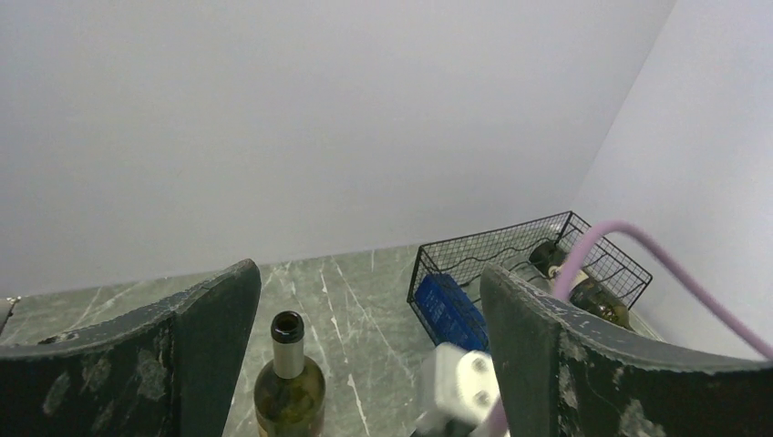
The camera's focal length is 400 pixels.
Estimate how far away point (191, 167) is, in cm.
62.7
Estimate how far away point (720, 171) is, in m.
0.684
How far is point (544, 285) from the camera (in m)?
0.819
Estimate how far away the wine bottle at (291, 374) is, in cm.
40.6
